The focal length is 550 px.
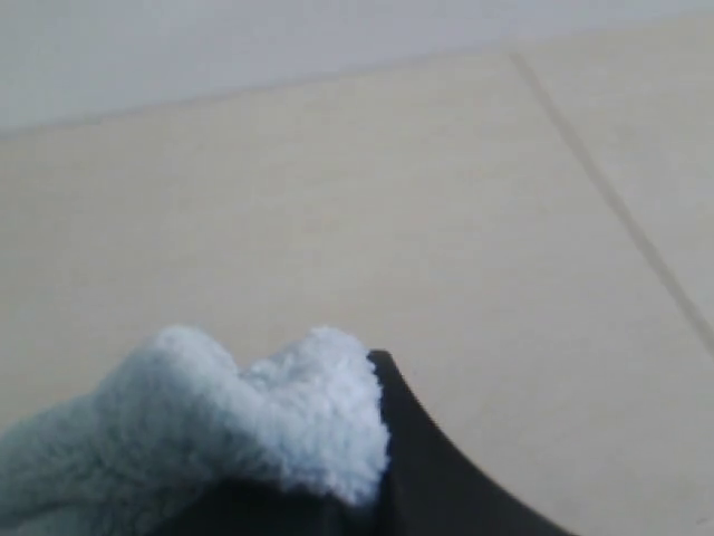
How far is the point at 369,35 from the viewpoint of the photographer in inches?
18.55

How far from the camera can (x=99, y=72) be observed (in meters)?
0.427

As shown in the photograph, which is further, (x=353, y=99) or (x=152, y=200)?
(x=353, y=99)

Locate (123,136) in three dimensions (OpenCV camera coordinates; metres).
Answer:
(-0.180, -0.085, 0.430)

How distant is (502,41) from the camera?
50.4 centimetres

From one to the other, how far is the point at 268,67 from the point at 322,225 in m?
0.168

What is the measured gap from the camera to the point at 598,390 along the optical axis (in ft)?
1.048

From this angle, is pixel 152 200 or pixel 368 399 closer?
pixel 368 399

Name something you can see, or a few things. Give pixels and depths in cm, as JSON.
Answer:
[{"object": "table", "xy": [368, 212], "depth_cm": 39.1}]

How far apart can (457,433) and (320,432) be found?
24.2cm

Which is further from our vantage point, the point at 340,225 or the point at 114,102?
the point at 114,102

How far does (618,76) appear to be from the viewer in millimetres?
476

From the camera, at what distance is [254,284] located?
1.169 feet

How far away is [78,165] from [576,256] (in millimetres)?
363

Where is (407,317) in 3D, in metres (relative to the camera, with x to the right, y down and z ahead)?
(0.033, 0.045, 0.344)

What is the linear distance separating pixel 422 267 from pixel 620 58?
29.0 centimetres

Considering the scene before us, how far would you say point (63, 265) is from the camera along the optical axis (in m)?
0.363

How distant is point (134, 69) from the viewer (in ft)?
1.422
